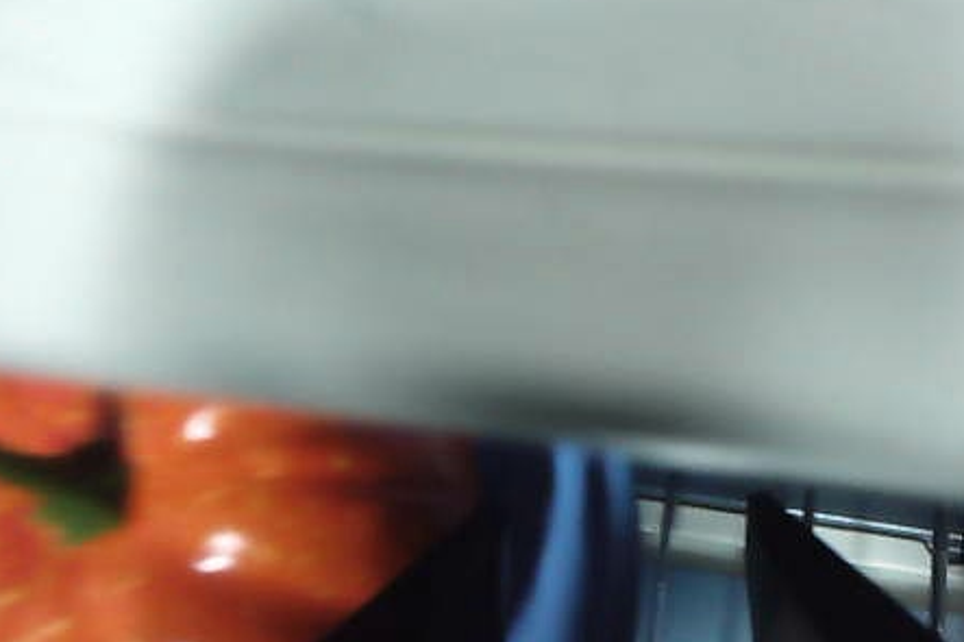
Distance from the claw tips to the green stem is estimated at 6.3 centimetres.
